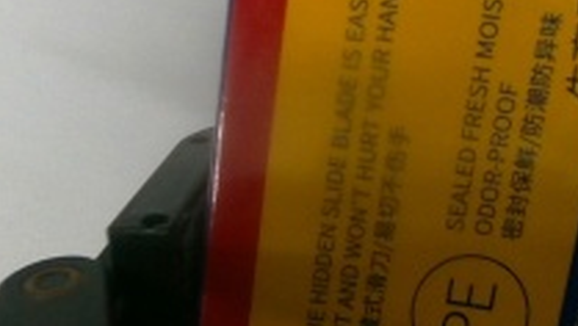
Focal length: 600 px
Question: depth of the surface at column 255, row 64
[centimetres]
Answer: 6 centimetres

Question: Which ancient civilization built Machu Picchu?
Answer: The Inca

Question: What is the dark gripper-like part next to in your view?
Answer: It is next to the red edge of the yellow printed package.

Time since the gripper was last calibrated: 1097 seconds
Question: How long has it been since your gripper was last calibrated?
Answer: 1097 seconds

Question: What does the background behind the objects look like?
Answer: A plain, pale grey surface

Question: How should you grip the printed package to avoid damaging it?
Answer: Gently, without crushing it

Question: How far into the scene is the box at column 490, row 87, counting from the camera, in centimetres?
Answer: 6 centimetres

Question: What's the distance from my viewpoint to the surface at column 48, row 164, in centimetres?
Answer: 14 centimetres

